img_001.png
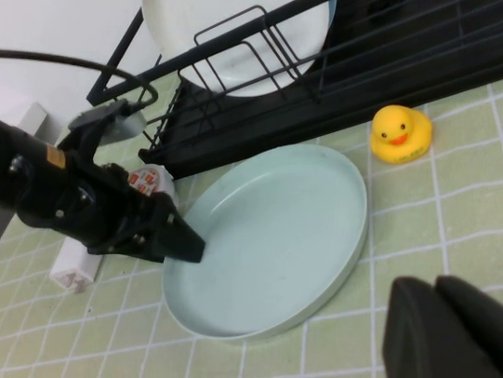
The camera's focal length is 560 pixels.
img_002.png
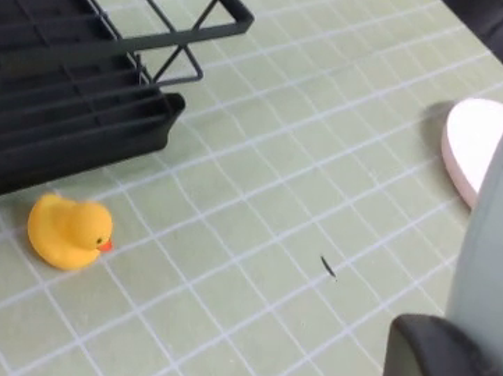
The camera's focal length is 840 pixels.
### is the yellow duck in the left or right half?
left

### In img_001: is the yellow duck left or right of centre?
right

